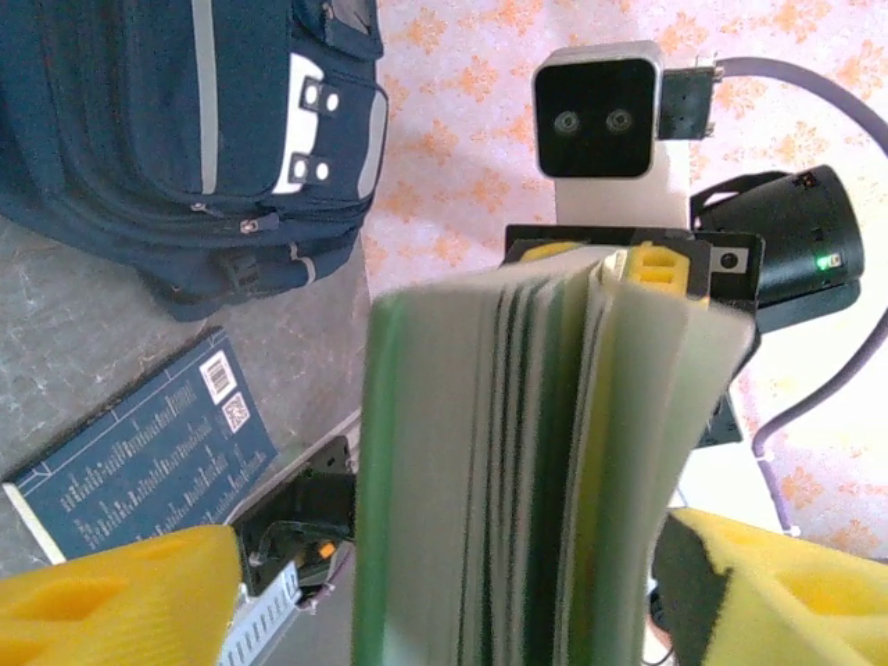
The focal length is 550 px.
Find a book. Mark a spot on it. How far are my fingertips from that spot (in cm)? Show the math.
Where the fingertips would meet: at (444, 536), depth ≈ 9.4 cm
Book: at (176, 450), depth ≈ 37.5 cm
Ahead = object depth - fingertip depth = 37.5 - 9.4 = 28.1 cm
Right of the fingertips ≈ -18.1 cm
Down from the fingertips ≈ 4.5 cm
Straight-line distance = √(ahead² + right² + down²) = √(28.1² + (-18.1)² + 4.5²) = 33.7 cm
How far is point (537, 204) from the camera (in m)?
0.717
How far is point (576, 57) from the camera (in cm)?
18.3
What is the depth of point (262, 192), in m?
0.402
